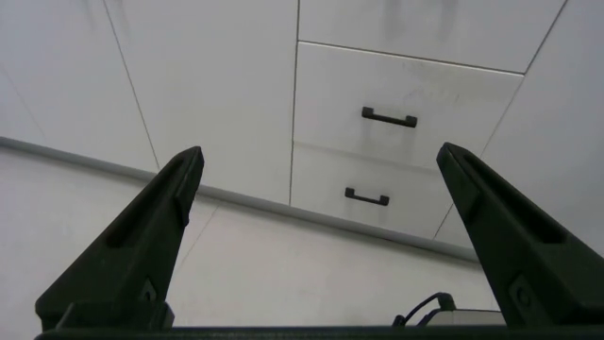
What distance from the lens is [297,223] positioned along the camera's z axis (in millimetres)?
883

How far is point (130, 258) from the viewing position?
0.075m

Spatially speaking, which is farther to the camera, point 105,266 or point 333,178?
point 333,178

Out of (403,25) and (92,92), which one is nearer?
(403,25)

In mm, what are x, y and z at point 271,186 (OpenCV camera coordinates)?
(-72, 27, 776)

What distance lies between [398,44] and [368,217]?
410 millimetres

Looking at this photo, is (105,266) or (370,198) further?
(370,198)

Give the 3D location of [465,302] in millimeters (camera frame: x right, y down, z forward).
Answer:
(403, 307, 748)

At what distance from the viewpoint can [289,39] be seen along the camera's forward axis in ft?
1.779

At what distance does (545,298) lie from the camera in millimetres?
75

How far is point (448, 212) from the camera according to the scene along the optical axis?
69.4cm

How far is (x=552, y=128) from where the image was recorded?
527mm

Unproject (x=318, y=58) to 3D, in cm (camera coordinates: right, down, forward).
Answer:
(3.3, -21.0, 55.0)

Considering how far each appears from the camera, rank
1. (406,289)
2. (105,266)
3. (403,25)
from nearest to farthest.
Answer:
1. (105,266)
2. (403,25)
3. (406,289)

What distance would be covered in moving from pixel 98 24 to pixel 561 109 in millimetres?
863

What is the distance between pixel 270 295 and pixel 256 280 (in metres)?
0.053

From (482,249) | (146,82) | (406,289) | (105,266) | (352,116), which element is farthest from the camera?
(406,289)

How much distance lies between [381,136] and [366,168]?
0.287 feet

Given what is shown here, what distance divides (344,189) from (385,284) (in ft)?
0.878

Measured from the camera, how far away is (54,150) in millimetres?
980

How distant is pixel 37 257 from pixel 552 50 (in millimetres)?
1161

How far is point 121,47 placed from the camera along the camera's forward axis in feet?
2.092

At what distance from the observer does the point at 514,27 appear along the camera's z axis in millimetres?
452
